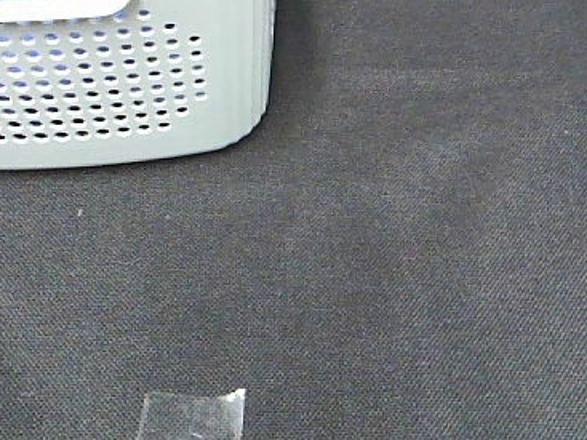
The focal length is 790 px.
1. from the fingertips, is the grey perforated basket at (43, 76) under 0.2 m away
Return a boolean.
false
